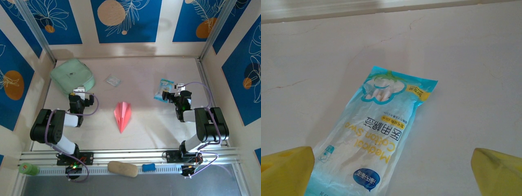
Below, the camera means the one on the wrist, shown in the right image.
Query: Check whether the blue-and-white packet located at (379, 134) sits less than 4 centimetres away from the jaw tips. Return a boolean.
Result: false
